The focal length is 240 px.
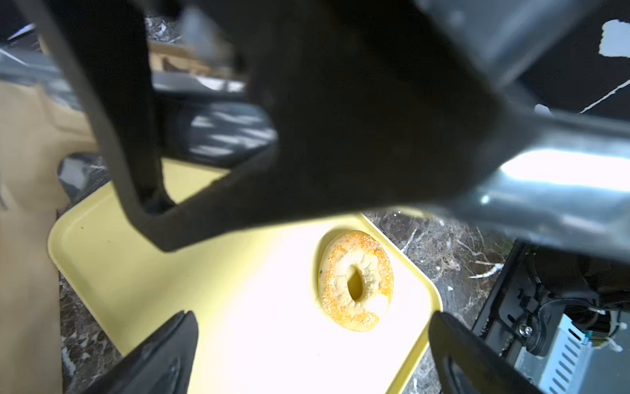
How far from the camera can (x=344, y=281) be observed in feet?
0.881

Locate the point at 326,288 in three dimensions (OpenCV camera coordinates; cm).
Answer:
(1.3, 9.4, 27.0)

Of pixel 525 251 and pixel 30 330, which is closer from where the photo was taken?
pixel 30 330

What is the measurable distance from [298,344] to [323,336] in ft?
0.096

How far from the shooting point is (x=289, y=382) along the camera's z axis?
0.852ft

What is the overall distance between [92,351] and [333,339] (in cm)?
24.7

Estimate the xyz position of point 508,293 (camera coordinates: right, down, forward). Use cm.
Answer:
(25.7, 11.9, 32.7)

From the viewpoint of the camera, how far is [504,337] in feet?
1.033

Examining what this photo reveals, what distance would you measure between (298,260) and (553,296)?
33.7cm

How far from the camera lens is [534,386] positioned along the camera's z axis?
6.4 cm

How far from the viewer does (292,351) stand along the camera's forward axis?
0.881 ft

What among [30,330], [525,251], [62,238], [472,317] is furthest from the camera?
[525,251]

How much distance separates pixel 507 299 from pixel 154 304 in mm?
428

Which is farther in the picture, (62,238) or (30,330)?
(62,238)

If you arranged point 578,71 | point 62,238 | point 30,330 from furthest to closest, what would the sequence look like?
point 578,71, point 62,238, point 30,330

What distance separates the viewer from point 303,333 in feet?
0.903

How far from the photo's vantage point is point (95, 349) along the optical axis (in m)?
0.248

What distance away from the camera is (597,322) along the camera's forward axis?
0.337 metres

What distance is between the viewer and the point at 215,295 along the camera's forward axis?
10.74 inches

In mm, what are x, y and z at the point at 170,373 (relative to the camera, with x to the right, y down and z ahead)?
(-49, 55, 83)

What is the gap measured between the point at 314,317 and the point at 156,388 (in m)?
0.222

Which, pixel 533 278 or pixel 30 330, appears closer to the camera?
pixel 30 330

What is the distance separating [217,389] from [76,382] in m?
0.135
